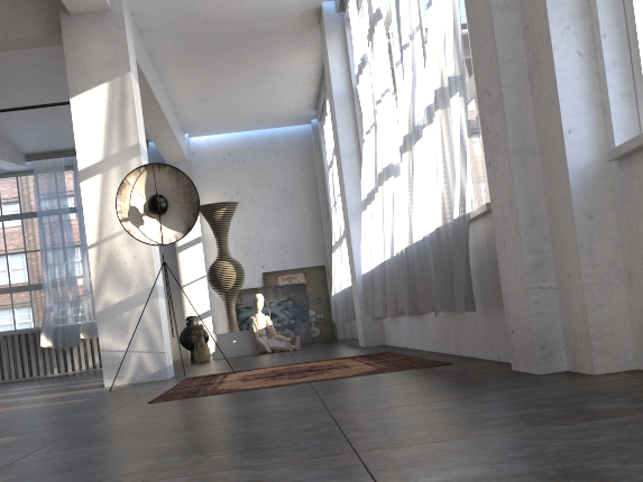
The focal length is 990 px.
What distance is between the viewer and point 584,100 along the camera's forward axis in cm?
399

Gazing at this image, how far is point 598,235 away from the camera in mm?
3943

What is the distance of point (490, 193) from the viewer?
15.7 feet

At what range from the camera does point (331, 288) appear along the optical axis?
1792 centimetres

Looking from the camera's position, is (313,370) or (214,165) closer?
(313,370)

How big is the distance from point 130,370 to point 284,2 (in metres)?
4.67

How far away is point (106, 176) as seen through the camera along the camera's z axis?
926cm

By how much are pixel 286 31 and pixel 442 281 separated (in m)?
7.46

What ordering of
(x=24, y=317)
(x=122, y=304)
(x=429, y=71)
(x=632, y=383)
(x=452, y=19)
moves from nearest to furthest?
(x=632, y=383)
(x=452, y=19)
(x=429, y=71)
(x=122, y=304)
(x=24, y=317)

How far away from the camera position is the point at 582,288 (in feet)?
12.9

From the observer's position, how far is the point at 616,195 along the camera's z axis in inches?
155

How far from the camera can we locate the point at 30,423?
209 inches

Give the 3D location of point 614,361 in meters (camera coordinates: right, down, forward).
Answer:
(1.16, 0.48, 3.91)

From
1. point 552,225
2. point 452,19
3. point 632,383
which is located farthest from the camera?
point 452,19

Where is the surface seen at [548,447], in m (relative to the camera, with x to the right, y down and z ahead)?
(0.51, 0.46, 2.19)

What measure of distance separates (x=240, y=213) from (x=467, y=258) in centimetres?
1287

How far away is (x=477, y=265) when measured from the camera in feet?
19.2

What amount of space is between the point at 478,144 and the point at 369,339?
5.60m

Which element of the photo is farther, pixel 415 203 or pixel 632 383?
pixel 415 203

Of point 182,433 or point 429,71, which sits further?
point 429,71

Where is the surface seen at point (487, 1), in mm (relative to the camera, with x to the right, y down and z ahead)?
(731, -1053, 4444)

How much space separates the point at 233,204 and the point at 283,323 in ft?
11.7

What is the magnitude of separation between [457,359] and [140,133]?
14.7 feet
